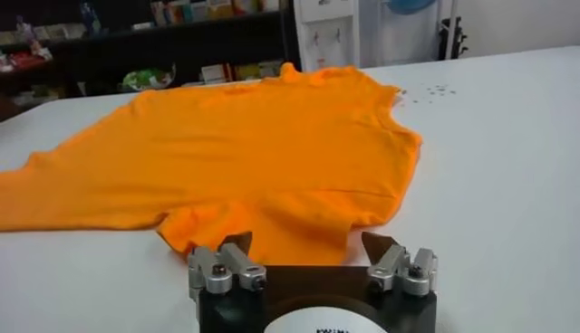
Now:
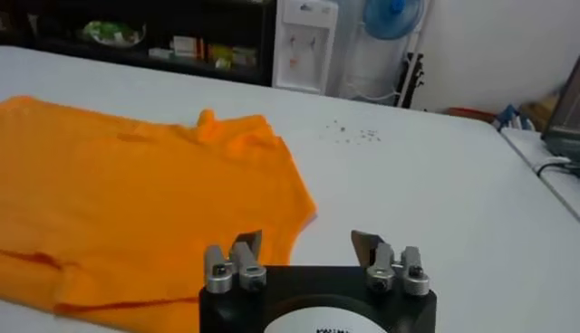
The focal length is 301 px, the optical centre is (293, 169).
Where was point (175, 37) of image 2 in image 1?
[203, 68]
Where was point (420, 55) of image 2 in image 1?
[458, 18]
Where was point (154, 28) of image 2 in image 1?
[183, 67]
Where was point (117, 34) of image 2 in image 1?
[151, 79]
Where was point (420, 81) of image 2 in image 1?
[463, 47]
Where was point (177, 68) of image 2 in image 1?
hidden
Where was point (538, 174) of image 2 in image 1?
out of view
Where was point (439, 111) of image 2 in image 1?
hidden
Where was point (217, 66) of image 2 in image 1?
hidden
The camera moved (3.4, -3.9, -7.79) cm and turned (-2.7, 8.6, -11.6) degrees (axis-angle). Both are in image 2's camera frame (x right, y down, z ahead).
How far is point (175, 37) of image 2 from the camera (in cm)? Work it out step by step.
Same point in image 1: (203, 68)
Lens distortion: small
Corrected for the turn = (203, 68) rotated by (2.7, -8.6, 11.6) degrees = (175, 24)
Shift in y = 24 - 37 = -13 px
Pixels from centre = 24 - 169 = -145 px
Depth = (focal length * move down - pixels from centre * move ahead) / shift = (301 * (-3.9) - (-145) * (-7.79)) / (-13) = (-1173.9 - 1129.55) / (-13) = -2303.45 / (-13) = 177.2 cm
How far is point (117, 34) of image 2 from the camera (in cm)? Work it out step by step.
Same point in image 1: (151, 79)
Lens distortion: small
Corrected for the turn = (151, 79) rotated by (2.7, -8.6, 11.6) degrees = (114, 20)
Shift in y = 20 - 34 = -14 px
Pixels from centre = 20 - 169 = -149 px
Depth = (focal length * move down - pixels from centre * move ahead) / shift = (301 * (-3.9) - (-149) * (-7.79)) / (-14) = (-1173.9 - 1160.71) / (-14) = -2334.61 / (-14) = 166.8 cm
